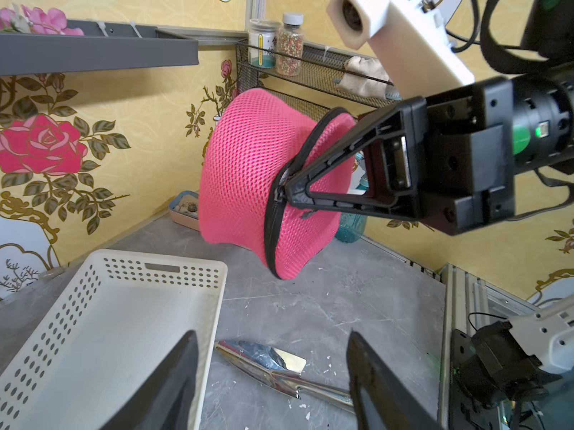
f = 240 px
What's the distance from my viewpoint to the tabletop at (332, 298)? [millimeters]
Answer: 560mm
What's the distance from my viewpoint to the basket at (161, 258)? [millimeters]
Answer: 452mm
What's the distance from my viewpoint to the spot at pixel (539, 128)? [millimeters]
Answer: 140mm
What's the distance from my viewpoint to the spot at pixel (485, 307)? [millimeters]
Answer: 626mm
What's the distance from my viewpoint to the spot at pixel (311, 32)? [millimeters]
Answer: 636mm
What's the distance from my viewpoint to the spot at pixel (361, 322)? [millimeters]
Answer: 530mm
